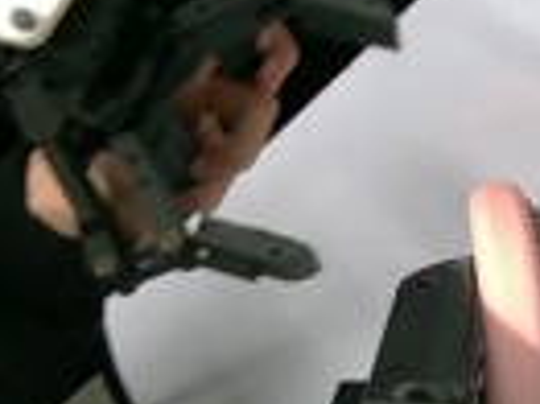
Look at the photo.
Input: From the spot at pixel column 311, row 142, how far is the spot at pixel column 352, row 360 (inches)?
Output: Roughly 7.2 inches.
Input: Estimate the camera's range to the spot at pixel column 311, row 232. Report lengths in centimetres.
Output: Roughly 58.2 centimetres.
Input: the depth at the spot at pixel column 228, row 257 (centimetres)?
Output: Roughly 31.6 centimetres.
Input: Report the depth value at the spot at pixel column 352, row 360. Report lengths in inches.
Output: Roughly 19.8 inches.
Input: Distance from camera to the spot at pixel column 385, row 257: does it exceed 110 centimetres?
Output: Nope.
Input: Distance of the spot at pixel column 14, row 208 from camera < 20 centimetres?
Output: Nope.
